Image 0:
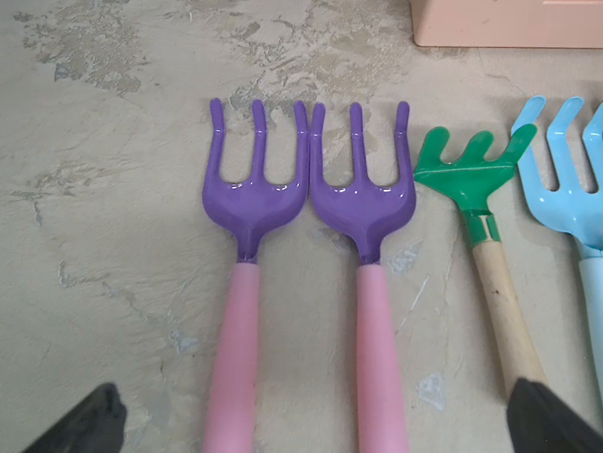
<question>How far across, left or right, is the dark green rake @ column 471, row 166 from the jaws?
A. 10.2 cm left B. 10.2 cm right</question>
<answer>B</answer>
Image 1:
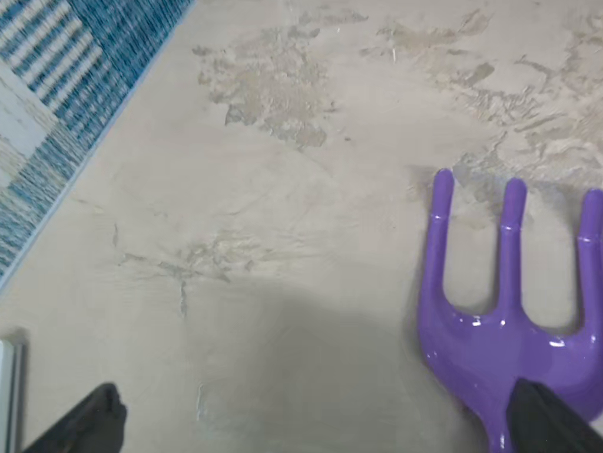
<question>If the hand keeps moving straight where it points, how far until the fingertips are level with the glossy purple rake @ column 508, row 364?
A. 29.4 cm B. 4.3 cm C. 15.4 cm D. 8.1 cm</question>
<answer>B</answer>
